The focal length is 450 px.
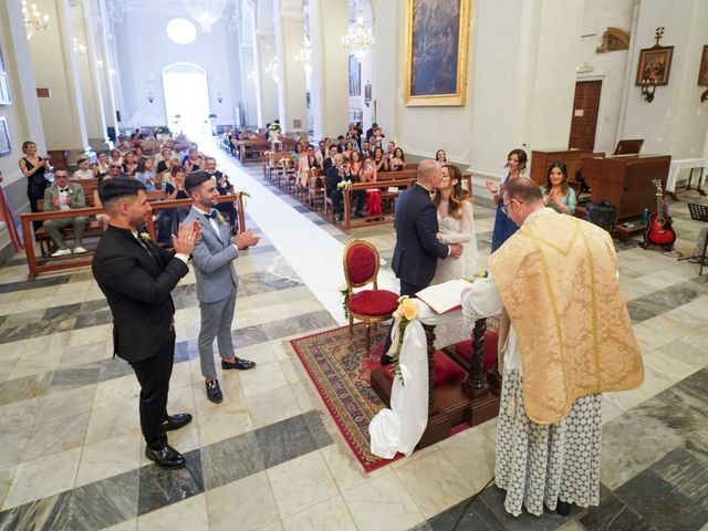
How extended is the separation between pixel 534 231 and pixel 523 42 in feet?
27.5

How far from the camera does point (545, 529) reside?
2549mm

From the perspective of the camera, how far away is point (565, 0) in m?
8.77

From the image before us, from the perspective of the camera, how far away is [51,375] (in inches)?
167

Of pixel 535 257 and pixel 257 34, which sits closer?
pixel 535 257

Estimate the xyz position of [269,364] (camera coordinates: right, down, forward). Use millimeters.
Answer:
(-803, 940, 4316)

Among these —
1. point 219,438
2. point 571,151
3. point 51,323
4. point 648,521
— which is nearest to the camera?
point 648,521

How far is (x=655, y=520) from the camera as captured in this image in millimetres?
2629

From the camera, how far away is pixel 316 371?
4.18m

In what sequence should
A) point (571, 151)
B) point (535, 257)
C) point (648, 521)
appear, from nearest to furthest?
point (535, 257)
point (648, 521)
point (571, 151)

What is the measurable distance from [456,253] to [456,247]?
6 cm

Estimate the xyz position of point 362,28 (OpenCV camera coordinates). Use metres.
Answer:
(0.25, -7.21, 13.83)

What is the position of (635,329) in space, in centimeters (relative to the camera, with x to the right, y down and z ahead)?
(302, 68, 488)

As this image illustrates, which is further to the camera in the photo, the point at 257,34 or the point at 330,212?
the point at 257,34

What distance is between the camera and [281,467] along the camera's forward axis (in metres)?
3.06

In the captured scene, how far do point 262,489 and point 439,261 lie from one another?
94.0 inches

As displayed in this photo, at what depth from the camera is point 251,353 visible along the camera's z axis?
4516mm

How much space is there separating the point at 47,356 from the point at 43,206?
12.9 feet

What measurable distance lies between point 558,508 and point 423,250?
78.7 inches

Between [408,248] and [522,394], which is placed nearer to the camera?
[522,394]

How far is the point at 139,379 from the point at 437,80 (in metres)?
11.0

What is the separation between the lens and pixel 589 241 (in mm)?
2113

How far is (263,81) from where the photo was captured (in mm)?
25312
